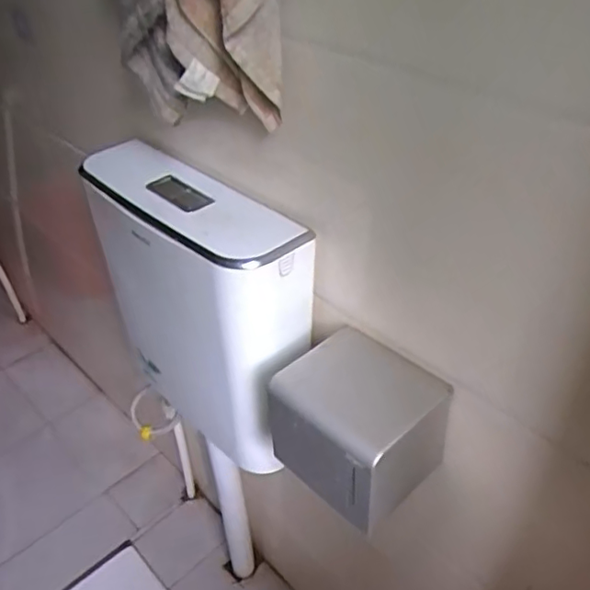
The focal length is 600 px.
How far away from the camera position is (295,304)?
67.5 cm

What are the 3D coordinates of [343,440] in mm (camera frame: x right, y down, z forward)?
(46, 140, 579)

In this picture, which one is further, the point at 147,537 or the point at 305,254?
the point at 147,537

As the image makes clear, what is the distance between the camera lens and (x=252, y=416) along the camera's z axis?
31.07 inches

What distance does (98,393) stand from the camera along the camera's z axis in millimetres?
1647

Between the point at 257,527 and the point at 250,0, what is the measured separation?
3.332ft

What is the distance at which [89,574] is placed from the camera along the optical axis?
126.1 cm

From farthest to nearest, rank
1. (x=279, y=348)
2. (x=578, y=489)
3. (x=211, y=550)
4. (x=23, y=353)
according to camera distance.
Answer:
(x=23, y=353) → (x=211, y=550) → (x=279, y=348) → (x=578, y=489)

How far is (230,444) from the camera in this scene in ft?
2.793

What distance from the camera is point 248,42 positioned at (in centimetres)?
53.2

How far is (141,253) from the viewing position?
735 millimetres

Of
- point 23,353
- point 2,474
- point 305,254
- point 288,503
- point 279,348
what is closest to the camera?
point 305,254

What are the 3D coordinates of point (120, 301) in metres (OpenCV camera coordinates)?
(-0.257, 0.010, 0.892)

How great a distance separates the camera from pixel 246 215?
0.681 m

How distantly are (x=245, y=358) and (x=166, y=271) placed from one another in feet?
0.467

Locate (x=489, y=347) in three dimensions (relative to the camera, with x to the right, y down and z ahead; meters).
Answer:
(0.255, 0.069, 0.791)

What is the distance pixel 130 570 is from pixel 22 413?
586 mm

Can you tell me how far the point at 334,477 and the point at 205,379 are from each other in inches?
10.46

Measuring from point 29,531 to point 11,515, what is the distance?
0.217 ft

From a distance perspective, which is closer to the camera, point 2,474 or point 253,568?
point 253,568

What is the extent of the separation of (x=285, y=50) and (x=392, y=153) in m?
0.284

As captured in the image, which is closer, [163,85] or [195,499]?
[163,85]

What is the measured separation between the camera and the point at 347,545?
43.90 inches
